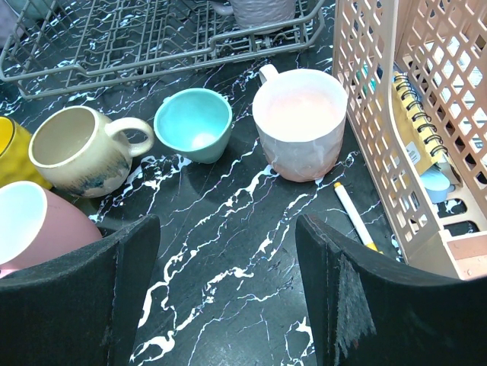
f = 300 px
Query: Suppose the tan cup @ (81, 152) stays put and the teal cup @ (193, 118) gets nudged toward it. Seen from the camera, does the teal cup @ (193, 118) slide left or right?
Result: left
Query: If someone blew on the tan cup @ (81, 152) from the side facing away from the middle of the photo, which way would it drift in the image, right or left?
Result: right
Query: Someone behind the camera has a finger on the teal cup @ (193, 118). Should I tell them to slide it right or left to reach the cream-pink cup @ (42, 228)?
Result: left
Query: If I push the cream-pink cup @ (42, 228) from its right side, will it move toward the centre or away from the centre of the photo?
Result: away from the centre
